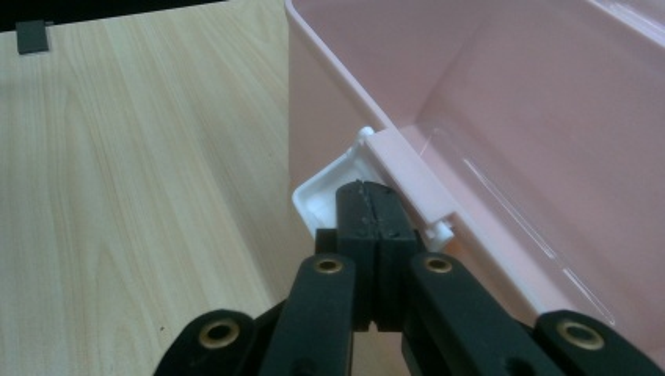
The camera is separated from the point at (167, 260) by 20.2 cm.
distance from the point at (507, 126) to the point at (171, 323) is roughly 24.9 cm
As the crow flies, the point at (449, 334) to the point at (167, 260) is 18.9 cm.
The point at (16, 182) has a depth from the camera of 21.7 cm.
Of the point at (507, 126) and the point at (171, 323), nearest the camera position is the point at (171, 323).
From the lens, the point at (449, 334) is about 5.4 cm away.
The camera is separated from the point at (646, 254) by 19.2 cm.
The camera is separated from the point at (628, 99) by 17.5 cm.
